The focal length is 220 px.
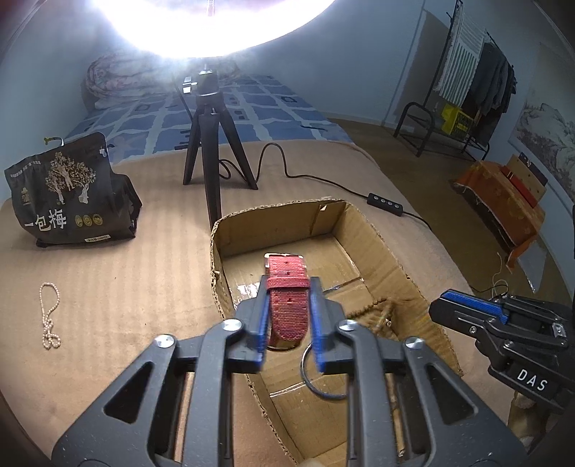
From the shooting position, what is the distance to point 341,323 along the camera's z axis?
0.257 feet

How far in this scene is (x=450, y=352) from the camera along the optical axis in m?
0.15

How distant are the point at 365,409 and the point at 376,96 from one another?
2.06 meters

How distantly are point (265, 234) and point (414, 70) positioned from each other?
2160mm

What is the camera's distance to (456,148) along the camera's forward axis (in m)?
2.06

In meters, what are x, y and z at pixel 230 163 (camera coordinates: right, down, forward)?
(-0.108, -0.118, 0.387)

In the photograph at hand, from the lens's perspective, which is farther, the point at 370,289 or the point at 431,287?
the point at 431,287

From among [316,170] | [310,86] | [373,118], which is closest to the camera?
[316,170]

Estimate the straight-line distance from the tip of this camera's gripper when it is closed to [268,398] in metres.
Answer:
0.11

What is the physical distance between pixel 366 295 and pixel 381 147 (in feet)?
4.86

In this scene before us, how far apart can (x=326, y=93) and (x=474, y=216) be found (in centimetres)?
139.0

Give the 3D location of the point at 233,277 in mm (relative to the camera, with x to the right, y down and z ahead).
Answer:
(-60, 55, 232)

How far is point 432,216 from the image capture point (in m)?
0.98

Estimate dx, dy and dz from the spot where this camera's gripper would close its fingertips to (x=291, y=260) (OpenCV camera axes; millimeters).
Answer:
(2, -18, -19)

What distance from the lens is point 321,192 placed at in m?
0.37

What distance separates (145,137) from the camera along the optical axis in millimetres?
447

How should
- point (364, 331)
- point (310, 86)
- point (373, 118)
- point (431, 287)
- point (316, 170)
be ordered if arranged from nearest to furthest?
point (364, 331) → point (431, 287) → point (316, 170) → point (310, 86) → point (373, 118)

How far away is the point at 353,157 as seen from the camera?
0.49m

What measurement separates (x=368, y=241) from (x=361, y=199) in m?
0.15

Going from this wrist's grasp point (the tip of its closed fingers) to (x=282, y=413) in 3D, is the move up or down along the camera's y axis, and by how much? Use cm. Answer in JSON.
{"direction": "down", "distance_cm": 13.0}

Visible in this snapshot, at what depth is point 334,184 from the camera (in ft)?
1.30

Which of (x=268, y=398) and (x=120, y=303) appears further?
(x=120, y=303)

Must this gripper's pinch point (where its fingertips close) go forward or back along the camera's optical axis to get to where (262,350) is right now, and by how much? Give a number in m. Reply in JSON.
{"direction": "back", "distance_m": 0.059}

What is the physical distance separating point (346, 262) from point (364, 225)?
0.05 metres

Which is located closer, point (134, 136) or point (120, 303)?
point (120, 303)

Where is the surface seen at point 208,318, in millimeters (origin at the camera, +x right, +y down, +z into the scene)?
(-81, 93, 202)

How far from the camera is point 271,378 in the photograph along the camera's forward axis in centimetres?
16.9
